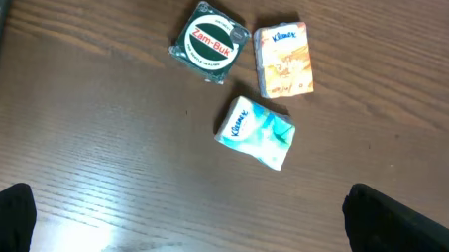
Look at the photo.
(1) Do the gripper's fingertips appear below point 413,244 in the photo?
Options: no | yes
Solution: no
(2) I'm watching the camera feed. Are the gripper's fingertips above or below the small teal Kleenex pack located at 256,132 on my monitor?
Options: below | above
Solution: below
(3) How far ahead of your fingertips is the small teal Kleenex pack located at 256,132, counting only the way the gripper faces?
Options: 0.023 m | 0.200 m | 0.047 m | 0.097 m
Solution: 0.200 m
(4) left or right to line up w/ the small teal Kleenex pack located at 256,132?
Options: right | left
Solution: right
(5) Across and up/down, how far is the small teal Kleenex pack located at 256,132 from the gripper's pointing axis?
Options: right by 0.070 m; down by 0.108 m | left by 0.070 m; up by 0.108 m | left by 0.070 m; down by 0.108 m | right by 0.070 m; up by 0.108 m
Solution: right by 0.070 m; down by 0.108 m
